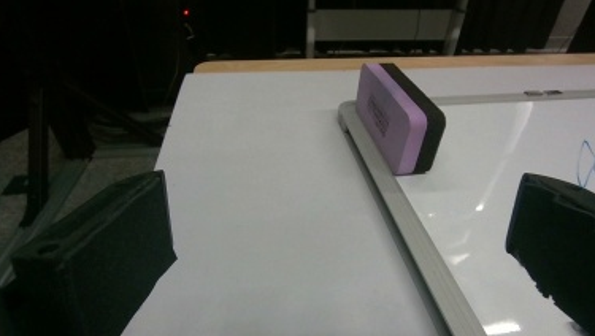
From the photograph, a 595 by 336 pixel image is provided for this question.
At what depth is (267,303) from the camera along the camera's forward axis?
0.187m

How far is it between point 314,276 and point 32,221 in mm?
1217

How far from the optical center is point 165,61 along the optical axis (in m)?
1.374

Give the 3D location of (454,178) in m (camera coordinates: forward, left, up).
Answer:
(0.260, -0.120, -0.008)

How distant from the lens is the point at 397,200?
23.8 cm

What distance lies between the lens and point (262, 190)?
260mm

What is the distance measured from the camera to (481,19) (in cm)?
217.8

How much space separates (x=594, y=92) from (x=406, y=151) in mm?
309

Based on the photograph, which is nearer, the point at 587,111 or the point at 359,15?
the point at 587,111

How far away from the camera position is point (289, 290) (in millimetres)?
193

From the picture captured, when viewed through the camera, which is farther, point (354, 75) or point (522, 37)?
point (522, 37)

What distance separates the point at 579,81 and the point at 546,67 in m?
0.054

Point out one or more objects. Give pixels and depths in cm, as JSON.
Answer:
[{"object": "eraser", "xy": [399, 114], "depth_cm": 24.6}]

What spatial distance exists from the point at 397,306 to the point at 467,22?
2463 mm

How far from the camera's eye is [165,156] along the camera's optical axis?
294 mm

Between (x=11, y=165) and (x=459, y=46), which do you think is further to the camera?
(x=459, y=46)

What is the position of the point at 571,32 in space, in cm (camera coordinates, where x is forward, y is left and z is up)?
(233.1, -190.3, 94.1)

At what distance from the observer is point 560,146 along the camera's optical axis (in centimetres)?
29.7
